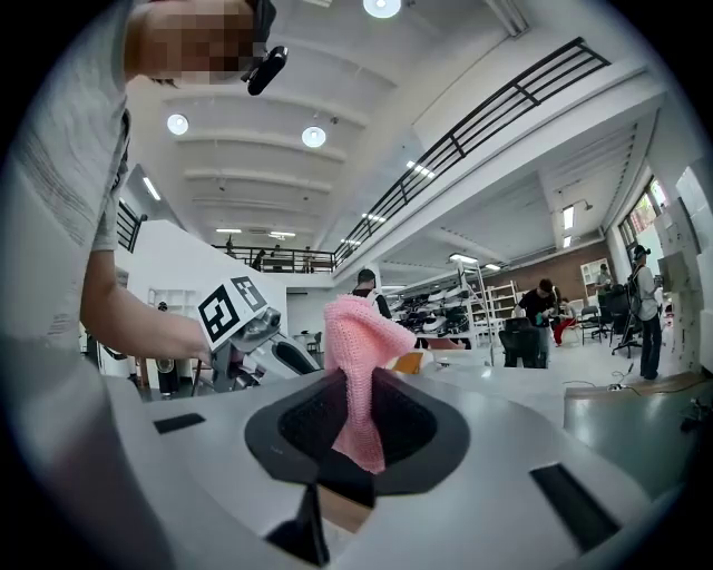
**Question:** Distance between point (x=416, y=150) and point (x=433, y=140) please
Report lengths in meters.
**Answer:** ~2.747 meters.

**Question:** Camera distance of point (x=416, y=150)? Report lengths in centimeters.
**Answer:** ~441.2 centimeters.

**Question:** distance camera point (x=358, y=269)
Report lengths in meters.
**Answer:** ~4.432 meters.

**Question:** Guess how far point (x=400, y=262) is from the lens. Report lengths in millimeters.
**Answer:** ~4814 millimeters.

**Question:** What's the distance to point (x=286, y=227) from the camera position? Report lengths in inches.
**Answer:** ~298.3 inches.

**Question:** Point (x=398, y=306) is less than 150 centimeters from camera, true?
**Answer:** No.

